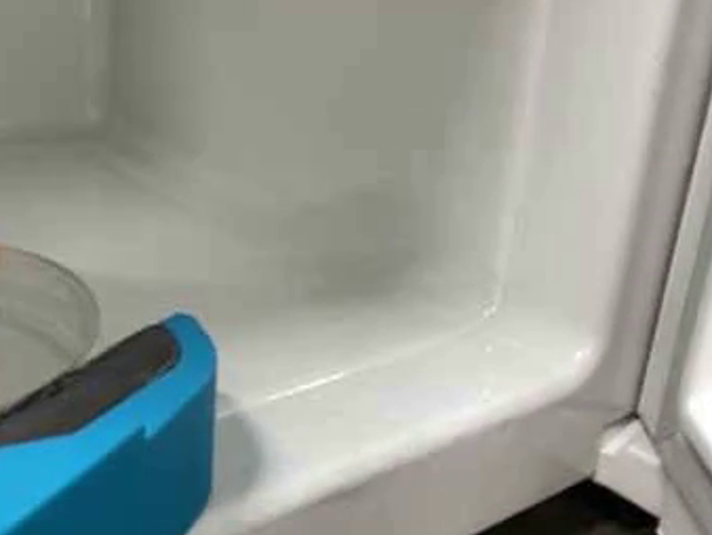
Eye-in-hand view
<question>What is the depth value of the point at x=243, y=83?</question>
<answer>The point at x=243, y=83 sits about 31.6 cm away.</answer>
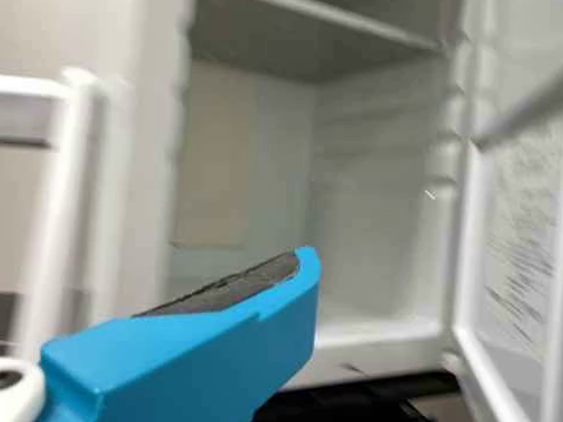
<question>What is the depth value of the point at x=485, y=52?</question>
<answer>The point at x=485, y=52 sits about 47.0 cm away.</answer>
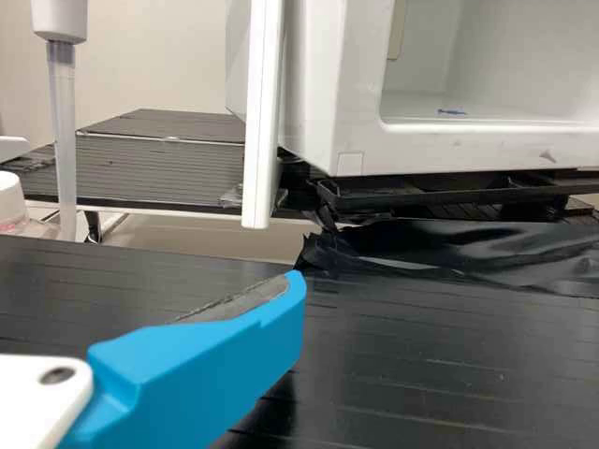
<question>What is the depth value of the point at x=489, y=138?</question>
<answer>The point at x=489, y=138 sits about 31.3 cm away.</answer>
